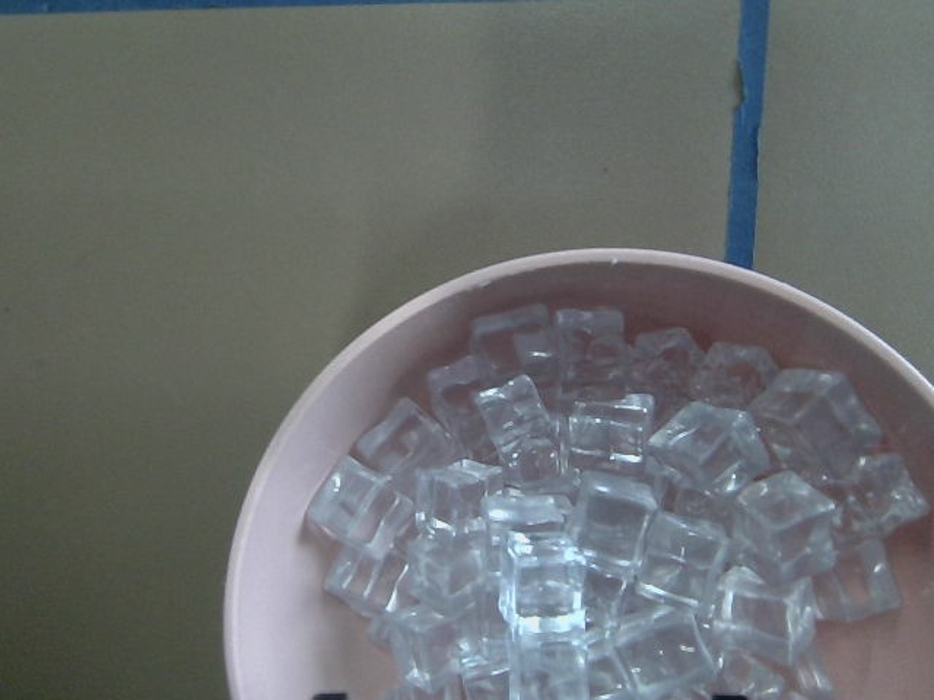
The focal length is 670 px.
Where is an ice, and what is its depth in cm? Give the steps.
Pixel: (782, 518)
Opposite edges: (772, 476), (801, 576)
Size in the image = √((801 - 772)² + (576 - 476)²) = 104 px
True size ≈ 3.0 cm
Depth = focal length · true size / size in the image = 670 · 3.0 / 104 = 19.3 cm
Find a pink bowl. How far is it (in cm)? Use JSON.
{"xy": [296, 645], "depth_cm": 20.7}
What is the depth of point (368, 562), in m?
0.219
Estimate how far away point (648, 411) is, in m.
0.210
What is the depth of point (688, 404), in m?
0.208
